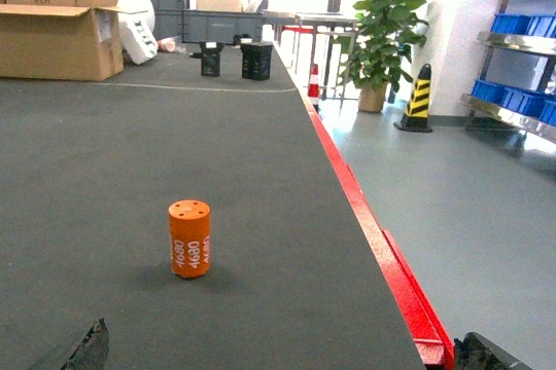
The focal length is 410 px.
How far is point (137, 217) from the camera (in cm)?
60.2
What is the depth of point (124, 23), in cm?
185.9
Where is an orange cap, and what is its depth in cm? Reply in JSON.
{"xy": [189, 239], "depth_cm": 44.2}
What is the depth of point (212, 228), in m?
0.58
